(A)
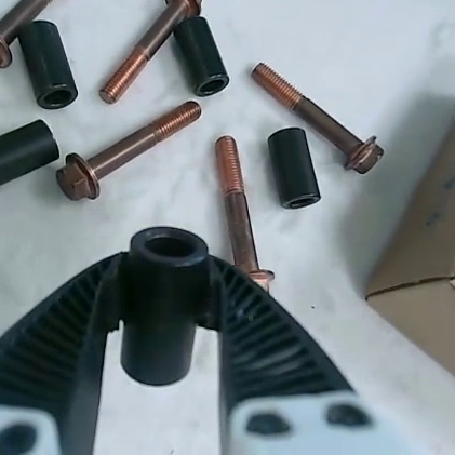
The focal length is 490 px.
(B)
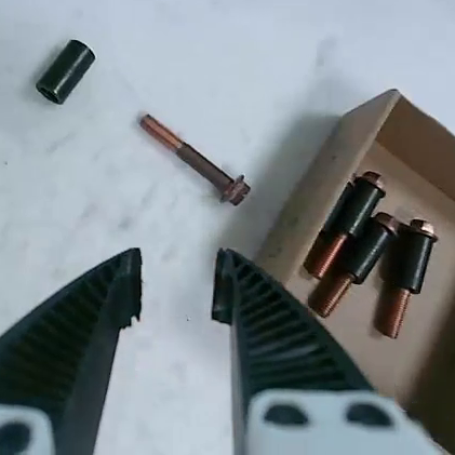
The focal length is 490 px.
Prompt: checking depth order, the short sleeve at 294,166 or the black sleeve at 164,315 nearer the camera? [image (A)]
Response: the black sleeve

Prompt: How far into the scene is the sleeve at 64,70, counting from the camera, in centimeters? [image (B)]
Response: 26.9 cm

